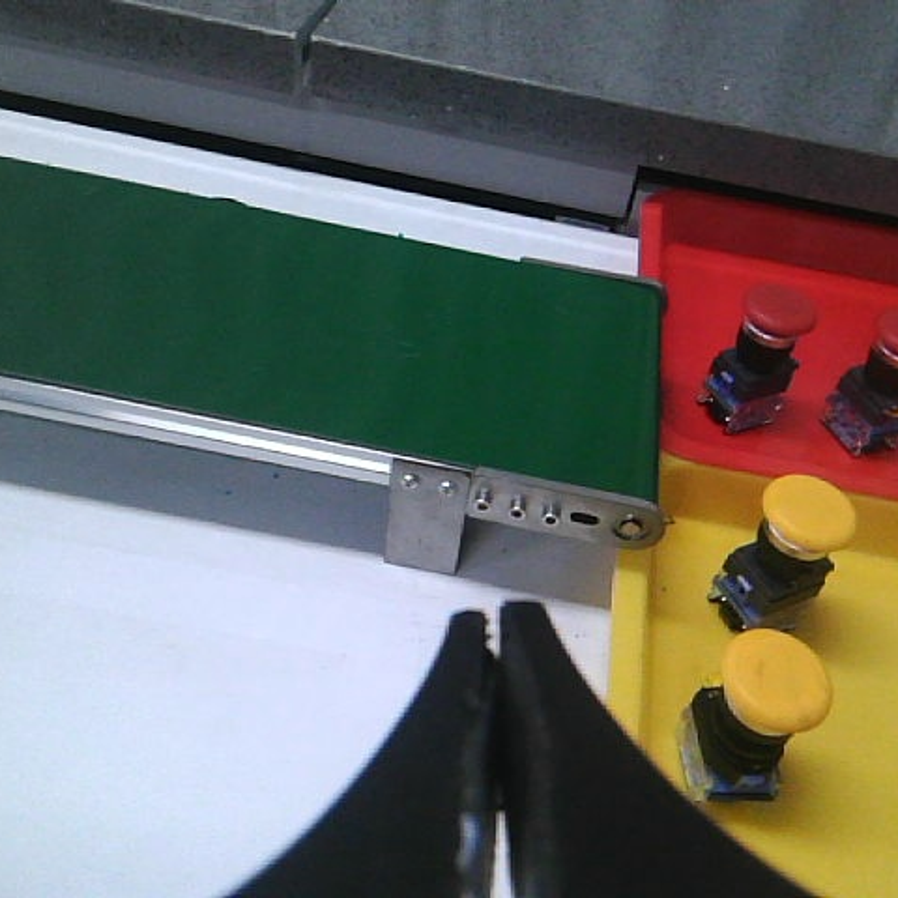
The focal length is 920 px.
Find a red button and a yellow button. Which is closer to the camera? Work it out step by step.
Red button: pixel (781, 309), depth ≈ 45.9 cm
Yellow button: pixel (777, 681), depth ≈ 31.1 cm
Compare the depths: 31.1 < 45.9
Closer to the camera: yellow button
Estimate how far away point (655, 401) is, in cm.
41.4
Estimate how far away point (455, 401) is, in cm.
39.8
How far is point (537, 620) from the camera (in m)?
0.108
